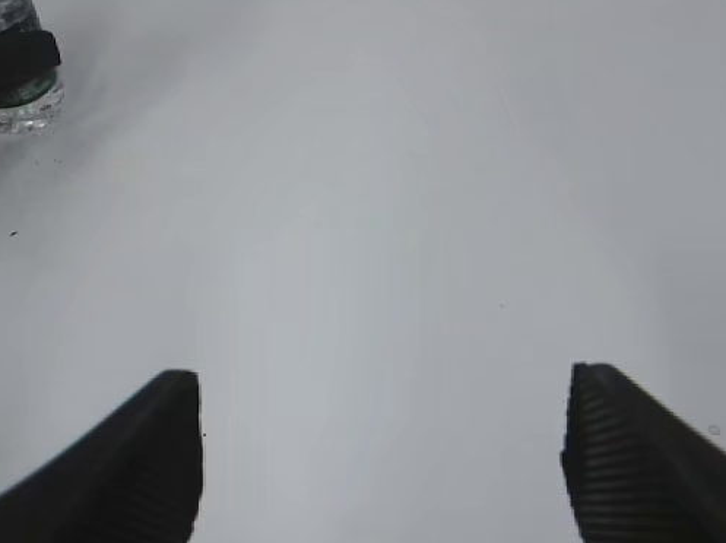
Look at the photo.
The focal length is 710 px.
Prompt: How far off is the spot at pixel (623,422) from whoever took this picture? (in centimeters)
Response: About 9.6 centimeters from the camera.

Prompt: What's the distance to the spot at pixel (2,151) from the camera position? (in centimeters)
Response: Roughly 46.8 centimeters from the viewpoint.

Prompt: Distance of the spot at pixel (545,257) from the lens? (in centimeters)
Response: Depth: 43.4 centimeters.

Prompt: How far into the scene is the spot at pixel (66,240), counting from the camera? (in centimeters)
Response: Roughly 42.9 centimeters from the viewpoint.

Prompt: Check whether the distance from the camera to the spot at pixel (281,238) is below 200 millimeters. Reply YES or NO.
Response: NO.

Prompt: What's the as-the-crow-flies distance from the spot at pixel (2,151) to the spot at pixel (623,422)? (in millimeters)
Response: Just about 466 millimeters.

